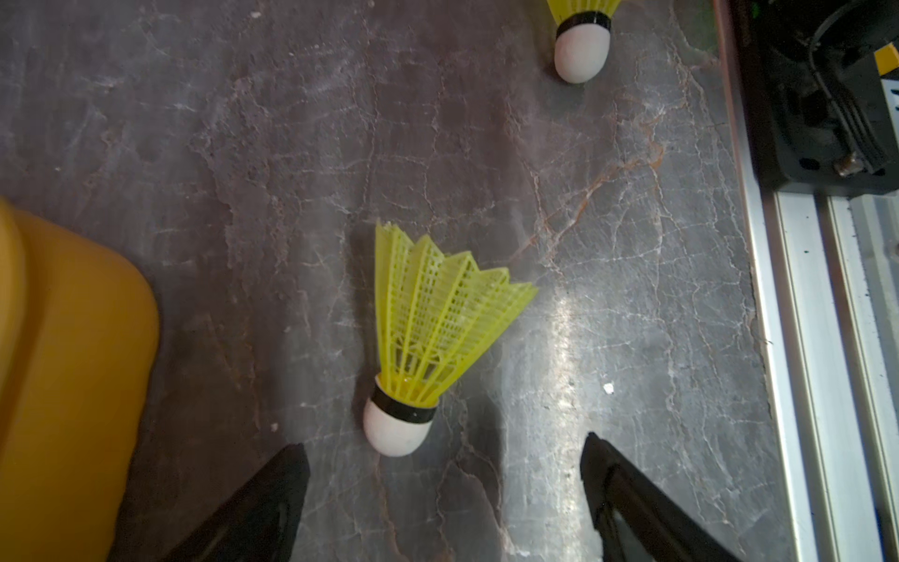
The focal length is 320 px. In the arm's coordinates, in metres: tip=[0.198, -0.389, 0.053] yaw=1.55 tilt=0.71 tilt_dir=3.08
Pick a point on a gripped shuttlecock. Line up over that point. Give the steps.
Gripped shuttlecock: at (445, 305)
Going straight down, the gripper lands at: (441, 427)
Offset right in the picture: about -0.001 m
Offset up in the picture: about 0.042 m
Picture right, in the arm's axes = (cos(yaw), sin(yaw)) = (cos(1.55), sin(1.55)) = (0.021, 1.000)
Picture up, in the arm's axes = (-sin(yaw), cos(yaw)) = (-1.000, 0.021)
Move = offset right * picture right + offset up * picture up = -0.001 * (0.021, 1.000) + 0.042 * (-1.000, 0.021) = (-0.042, 0.000) m
Target = tip + move = (0.198, -0.389) + (-0.042, 0.000) = (0.156, -0.389) m
Length of the move = sqrt((-0.042)^2 + 0.000^2) = 0.042 m
Already lined up (within 0.02 m)? 0.042 >= 0.02, so no
